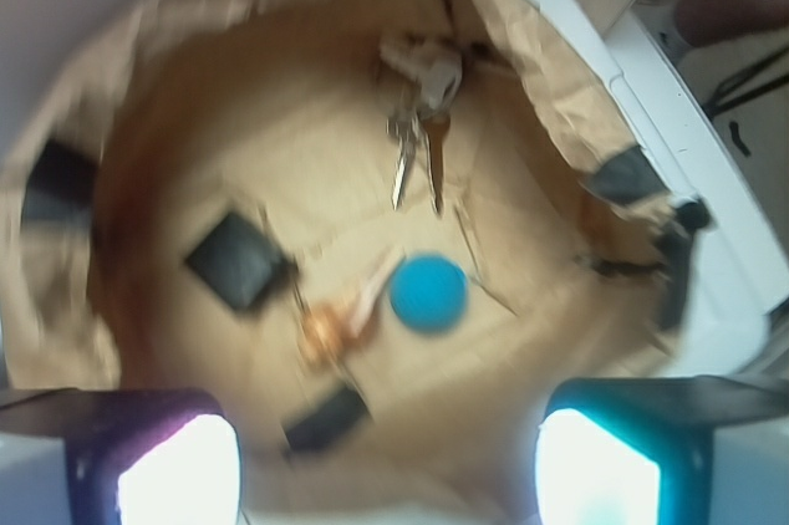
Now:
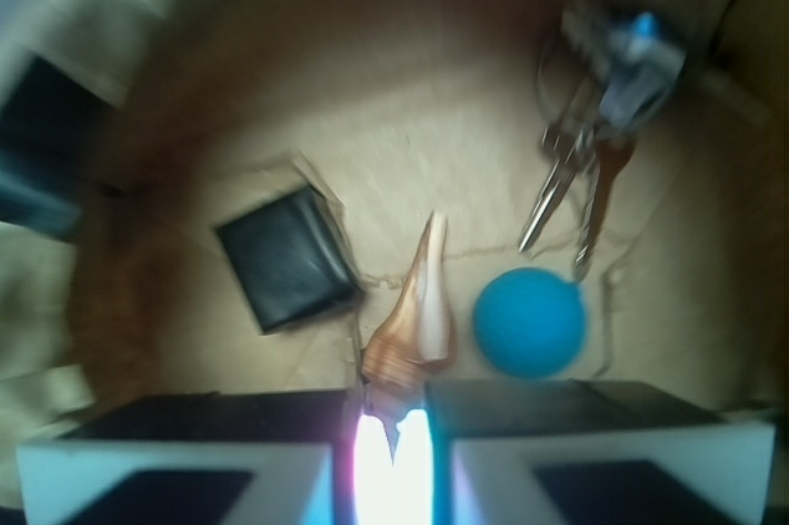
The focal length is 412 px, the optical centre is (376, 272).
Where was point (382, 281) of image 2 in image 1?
[307, 251]
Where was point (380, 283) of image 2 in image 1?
[305, 252]
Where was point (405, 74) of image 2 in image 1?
[287, 108]
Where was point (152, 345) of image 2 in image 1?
[148, 344]
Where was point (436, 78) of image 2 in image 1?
[309, 107]
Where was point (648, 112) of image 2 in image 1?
[452, 94]
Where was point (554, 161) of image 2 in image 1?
[399, 141]
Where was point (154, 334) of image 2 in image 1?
[148, 335]
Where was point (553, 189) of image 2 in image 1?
[403, 160]
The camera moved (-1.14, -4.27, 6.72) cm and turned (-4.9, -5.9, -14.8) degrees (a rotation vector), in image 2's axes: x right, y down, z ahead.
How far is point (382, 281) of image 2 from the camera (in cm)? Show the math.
Match in image 1: (307, 251)
Lens distortion: small
With the camera's turn undone = (307, 251) rotated by (4.9, 5.9, 14.8) degrees = (361, 205)
Parallax in y = 205 − 281 = -76 px
Pixels from centre = 205 − 272 = -67 px
Depth = (focal length × move down − pixels from centre × move ahead) / parallax = (412 × (-4.27) − (-67) × 6.72) / (-76) = (-1759.24 − (-450.24)) / (-76) = -1309 / (-76) = 17.2 cm
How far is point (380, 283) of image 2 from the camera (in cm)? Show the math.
Match in image 1: (305, 252)
Lens distortion: small
With the camera's turn undone = (305, 252) rotated by (4.9, 5.9, 14.8) degrees = (359, 205)
Parallax in y = 205 − 283 = -78 px
Pixels from centre = 205 − 272 = -67 px
Depth = (focal length × move down − pixels from centre × move ahead) / parallax = (412 × (-4.27) − (-67) × 6.72) / (-78) = (-1759.24 − (-450.24)) / (-78) = -1309 / (-78) = 16.8 cm
